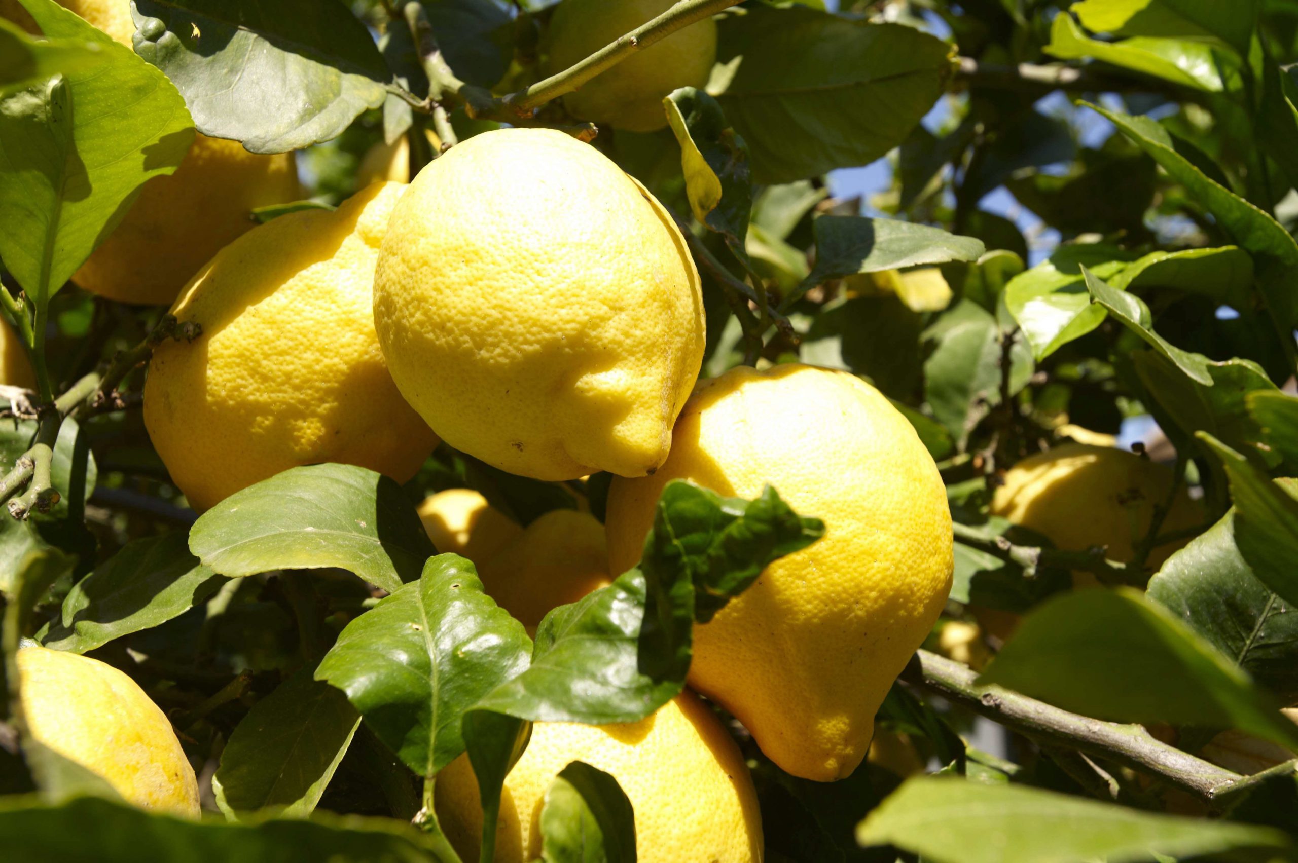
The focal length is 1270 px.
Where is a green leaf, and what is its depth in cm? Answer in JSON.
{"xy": [652, 610], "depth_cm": 24.7}
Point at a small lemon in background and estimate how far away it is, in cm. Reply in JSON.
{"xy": [282, 360], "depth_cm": 30.6}
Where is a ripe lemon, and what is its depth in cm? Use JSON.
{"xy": [815, 591], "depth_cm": 27.2}
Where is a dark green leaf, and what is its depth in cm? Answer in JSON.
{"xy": [317, 527], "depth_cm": 28.1}
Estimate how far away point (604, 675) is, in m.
0.241
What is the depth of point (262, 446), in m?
0.310
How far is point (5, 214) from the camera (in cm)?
30.3
